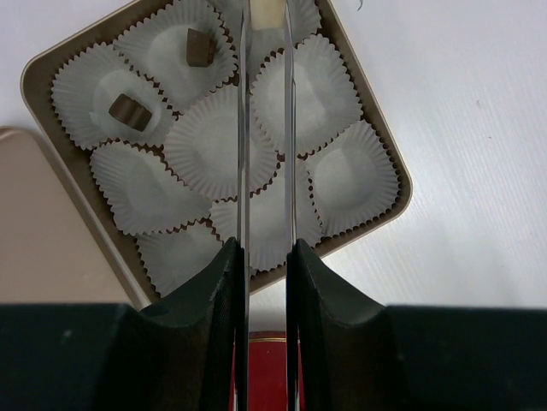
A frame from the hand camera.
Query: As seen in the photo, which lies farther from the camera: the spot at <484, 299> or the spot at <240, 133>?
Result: The spot at <484, 299>.
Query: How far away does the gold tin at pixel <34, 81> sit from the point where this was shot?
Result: 19.3 centimeters.
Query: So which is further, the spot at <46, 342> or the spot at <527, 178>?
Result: The spot at <527, 178>.
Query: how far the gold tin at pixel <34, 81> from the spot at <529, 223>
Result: 36.9 centimeters.
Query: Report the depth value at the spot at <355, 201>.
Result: 25.4 centimeters.
